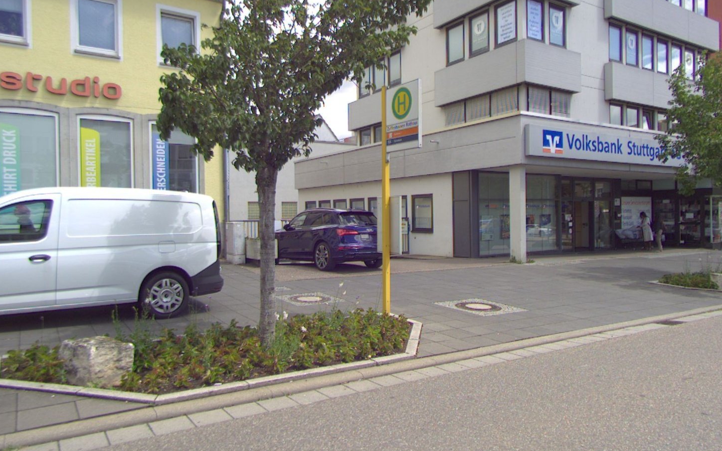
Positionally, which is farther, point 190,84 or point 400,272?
point 400,272

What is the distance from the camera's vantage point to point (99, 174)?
1267cm

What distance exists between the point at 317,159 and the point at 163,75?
20316 millimetres

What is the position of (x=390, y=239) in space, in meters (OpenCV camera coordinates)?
(0.44, 0.20, 7.48)

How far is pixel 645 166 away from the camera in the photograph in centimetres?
1925

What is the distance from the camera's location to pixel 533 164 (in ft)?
55.9

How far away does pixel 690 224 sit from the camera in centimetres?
2685

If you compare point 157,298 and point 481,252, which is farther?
point 481,252

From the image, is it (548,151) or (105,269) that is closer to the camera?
(105,269)

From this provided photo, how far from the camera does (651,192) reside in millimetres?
24636

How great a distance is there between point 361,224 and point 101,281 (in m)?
7.06

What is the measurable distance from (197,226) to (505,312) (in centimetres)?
507

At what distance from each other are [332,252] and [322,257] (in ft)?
1.09

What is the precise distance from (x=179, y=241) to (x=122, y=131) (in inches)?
304

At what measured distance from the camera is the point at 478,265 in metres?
13.7

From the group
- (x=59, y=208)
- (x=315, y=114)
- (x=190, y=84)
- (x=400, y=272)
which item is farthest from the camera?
(x=400, y=272)

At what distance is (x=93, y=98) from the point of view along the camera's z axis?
489 inches

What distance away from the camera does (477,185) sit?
17664 mm

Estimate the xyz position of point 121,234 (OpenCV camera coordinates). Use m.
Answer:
(-3.27, 0.12, 6.55)

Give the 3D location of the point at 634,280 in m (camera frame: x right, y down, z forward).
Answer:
(6.51, 1.26, 12.09)

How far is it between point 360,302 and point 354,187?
584 inches

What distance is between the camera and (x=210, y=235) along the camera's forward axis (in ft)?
24.1

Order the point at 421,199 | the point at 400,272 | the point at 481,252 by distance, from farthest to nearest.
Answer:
the point at 421,199, the point at 481,252, the point at 400,272
